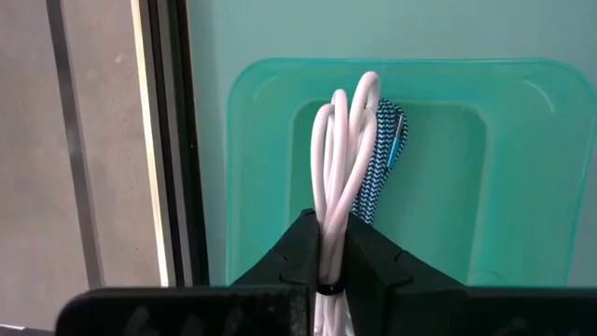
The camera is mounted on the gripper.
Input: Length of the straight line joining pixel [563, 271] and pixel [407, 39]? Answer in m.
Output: 0.139 meters.
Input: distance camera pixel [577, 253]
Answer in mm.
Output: 144 millimeters.
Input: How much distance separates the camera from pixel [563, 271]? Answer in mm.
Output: 146 millimeters.
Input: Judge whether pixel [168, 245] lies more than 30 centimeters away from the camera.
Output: No.
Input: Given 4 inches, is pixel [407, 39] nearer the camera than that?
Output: No.
